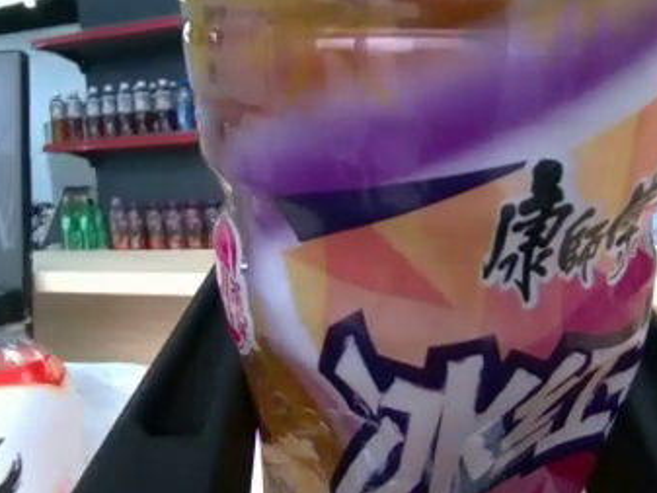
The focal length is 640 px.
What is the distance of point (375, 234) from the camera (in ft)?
0.206

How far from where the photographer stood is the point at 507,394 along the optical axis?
7.1 cm

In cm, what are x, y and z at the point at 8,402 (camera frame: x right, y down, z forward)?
(-14.9, 7.3, 30.5)

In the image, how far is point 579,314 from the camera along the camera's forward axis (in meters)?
0.068

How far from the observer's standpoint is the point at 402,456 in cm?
7.5

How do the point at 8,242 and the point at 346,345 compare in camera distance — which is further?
the point at 8,242

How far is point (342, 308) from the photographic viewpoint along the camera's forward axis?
6.7 centimetres

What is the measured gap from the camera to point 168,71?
2038 millimetres

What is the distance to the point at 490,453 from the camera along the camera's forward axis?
0.249ft

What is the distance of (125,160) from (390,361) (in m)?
2.242

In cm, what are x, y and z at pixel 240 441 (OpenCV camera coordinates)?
(-1.2, 2.7, 8.9)

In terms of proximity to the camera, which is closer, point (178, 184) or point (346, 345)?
point (346, 345)

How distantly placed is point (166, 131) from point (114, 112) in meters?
0.172

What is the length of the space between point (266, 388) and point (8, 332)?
0.281 m

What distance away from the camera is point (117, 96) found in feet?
6.459

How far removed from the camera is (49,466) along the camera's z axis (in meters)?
0.315

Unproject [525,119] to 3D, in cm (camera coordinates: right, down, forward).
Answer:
(1.8, -1.1, 5.7)

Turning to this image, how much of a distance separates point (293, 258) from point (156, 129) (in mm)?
2005

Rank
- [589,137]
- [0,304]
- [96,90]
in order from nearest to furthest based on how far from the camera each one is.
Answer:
[589,137], [0,304], [96,90]

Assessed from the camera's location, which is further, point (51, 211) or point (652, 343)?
point (51, 211)

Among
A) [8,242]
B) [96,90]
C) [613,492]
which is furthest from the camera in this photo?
[96,90]

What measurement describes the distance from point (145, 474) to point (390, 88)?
0.051m
